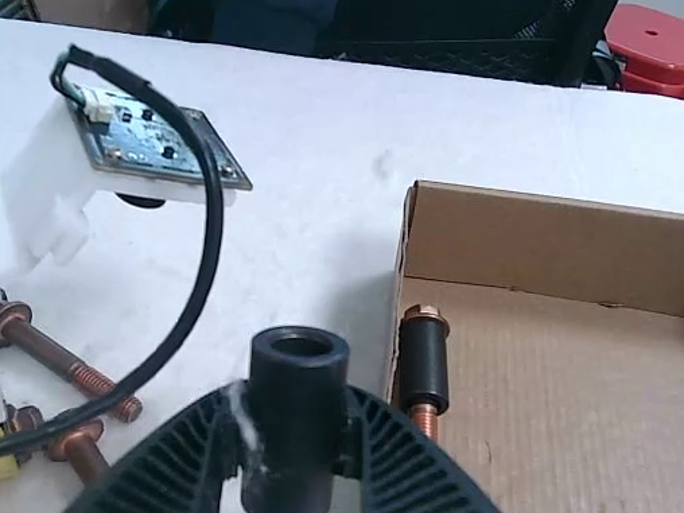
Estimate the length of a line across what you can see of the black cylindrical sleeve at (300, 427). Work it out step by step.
Actual size ≈ 1.8 cm
Edge pixels: (251, 424), (341, 430)
Size in the image = √((341 − 251)² + (430 − 424)²) = 90 px
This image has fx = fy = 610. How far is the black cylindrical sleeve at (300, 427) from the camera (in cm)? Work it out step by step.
Distance from the camera = focal length × actual size ÷ size in the image = 610 × 1.8 ÷ 90 = 12.2 cm
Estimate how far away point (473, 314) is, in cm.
31.1
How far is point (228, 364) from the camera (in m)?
0.285
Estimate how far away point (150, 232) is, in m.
0.345
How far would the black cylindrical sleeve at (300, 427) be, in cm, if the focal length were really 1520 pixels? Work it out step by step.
Distance from the camera = focal length × actual size ÷ size in the image = 1520 × 1.8 ÷ 90 = 30.4 cm
